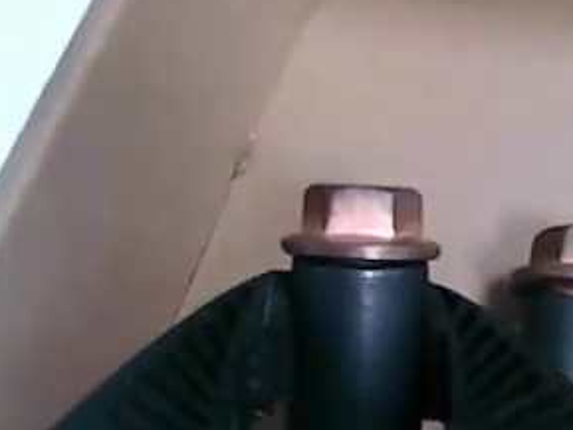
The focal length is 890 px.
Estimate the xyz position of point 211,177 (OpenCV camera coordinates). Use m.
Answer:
(-0.013, -0.007, 0.157)

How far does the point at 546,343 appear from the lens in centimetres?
12.4

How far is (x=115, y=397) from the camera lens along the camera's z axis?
4.24 inches

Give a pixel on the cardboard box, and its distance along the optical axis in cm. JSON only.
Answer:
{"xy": [145, 181], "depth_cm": 13.9}

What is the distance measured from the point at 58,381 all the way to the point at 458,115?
0.08m

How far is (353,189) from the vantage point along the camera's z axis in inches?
4.80

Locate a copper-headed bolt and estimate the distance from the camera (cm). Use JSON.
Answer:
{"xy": [363, 222], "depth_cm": 12.0}

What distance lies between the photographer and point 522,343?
0.11 metres

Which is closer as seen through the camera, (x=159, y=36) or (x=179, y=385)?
(x=179, y=385)

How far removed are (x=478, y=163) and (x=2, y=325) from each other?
0.268ft

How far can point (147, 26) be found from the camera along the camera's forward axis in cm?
13.0

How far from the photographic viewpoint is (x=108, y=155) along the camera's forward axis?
5.07 inches

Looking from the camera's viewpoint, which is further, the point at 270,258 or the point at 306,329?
the point at 270,258

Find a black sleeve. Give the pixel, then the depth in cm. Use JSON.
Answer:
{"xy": [355, 397], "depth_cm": 11.7}

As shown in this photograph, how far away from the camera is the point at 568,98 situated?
15.5cm

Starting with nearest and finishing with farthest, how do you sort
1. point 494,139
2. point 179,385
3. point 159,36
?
point 179,385, point 159,36, point 494,139

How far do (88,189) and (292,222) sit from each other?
1.73 inches

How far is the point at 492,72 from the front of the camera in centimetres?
16.2

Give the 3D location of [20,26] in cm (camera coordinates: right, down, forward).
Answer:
(-5.7, -4.1, 19.9)

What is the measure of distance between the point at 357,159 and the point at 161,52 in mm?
44
